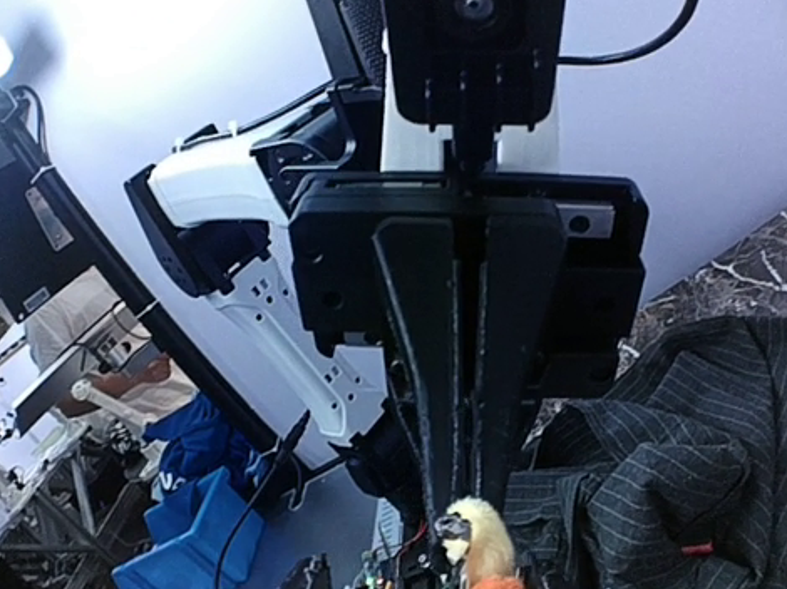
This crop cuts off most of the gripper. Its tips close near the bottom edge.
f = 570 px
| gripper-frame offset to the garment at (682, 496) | 150 mm to the right, then 151 mm down, then 159 mm forward |
